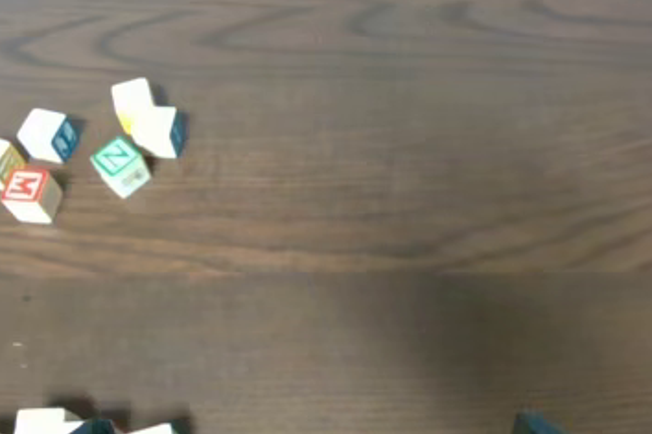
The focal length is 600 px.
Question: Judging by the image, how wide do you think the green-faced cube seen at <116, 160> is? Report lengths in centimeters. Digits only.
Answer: 3.5

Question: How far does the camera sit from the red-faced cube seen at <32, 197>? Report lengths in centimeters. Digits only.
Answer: 44.7

